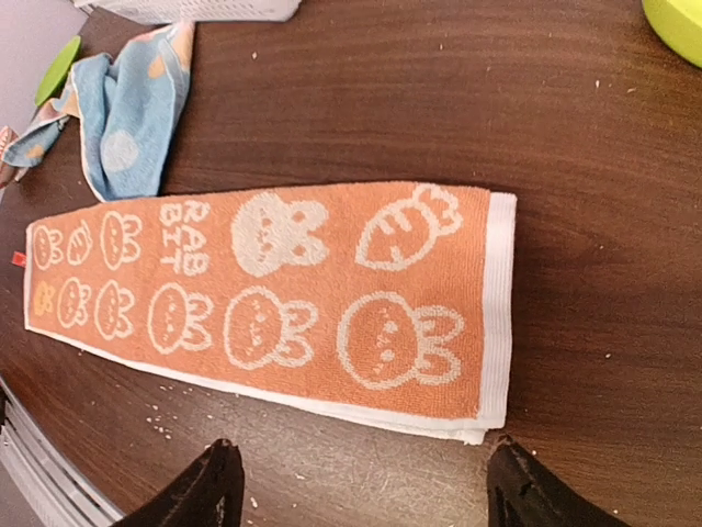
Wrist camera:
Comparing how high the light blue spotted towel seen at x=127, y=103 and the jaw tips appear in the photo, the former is higher.
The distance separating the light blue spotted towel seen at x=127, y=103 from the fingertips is 37.1 centimetres.
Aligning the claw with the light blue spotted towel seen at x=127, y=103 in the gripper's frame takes 22.9 centimetres to the left and 11.0 centimetres up.
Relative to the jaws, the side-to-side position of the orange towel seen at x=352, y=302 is 0.4 centimetres to the left.
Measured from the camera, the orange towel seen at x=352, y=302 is 19.2 centimetres away.
